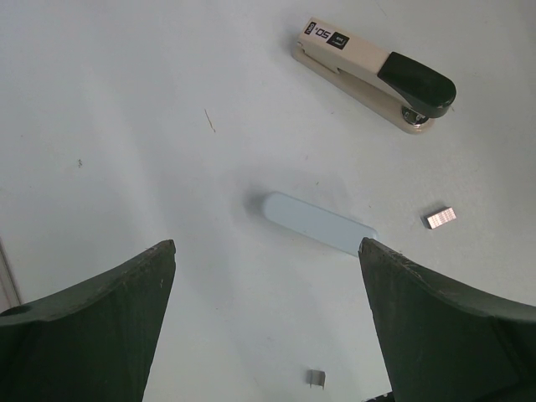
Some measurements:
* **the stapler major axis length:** 5.7 in.
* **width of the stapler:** 2.0 in.
